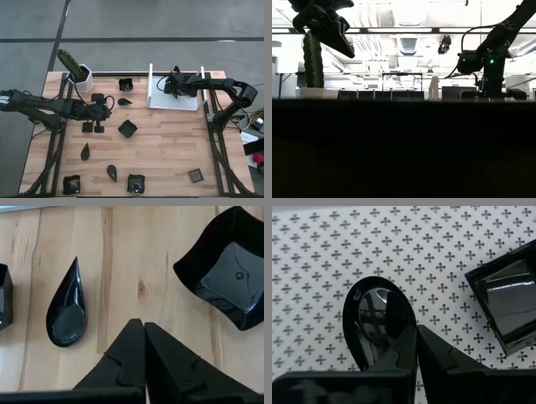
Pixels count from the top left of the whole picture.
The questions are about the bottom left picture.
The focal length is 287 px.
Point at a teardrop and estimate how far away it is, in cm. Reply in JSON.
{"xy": [67, 302], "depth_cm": 31.6}
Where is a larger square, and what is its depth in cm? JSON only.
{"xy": [245, 277], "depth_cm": 26.4}
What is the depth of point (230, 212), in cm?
25.6
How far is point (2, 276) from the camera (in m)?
0.354
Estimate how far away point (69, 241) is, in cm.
35.8
